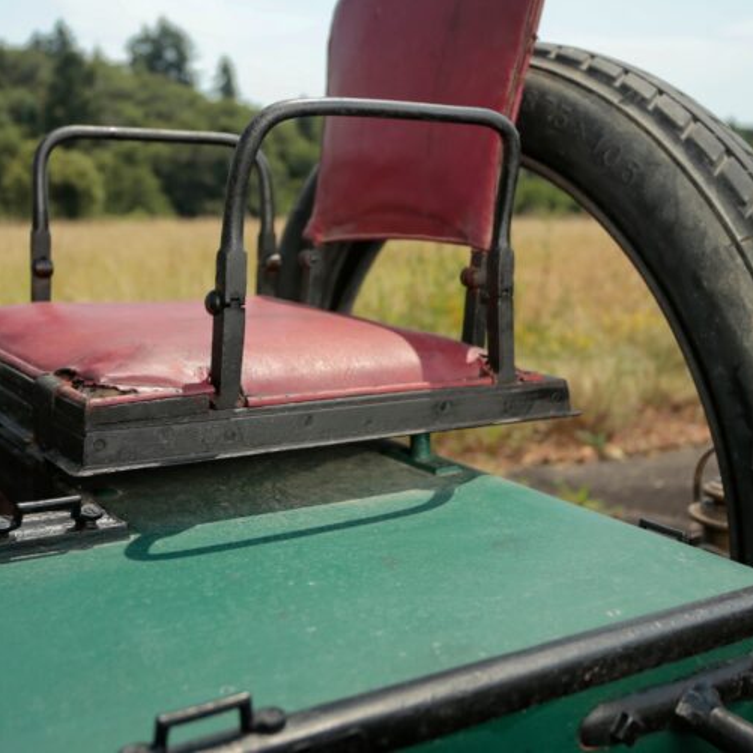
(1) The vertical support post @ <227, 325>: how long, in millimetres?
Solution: 122
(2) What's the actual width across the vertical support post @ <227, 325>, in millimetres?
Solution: 24
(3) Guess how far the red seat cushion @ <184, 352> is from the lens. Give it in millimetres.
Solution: 1175
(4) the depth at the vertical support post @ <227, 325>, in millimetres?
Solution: 1126
